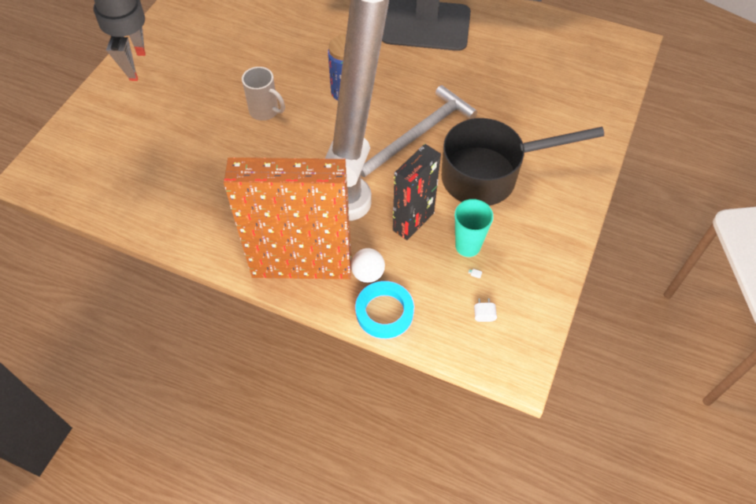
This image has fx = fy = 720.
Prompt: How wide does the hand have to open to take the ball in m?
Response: 0.06 metres.

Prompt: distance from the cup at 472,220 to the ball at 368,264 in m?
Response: 0.24 metres.

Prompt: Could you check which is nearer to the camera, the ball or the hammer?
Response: The ball.

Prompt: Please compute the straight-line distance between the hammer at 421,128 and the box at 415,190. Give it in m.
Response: 0.31 metres.

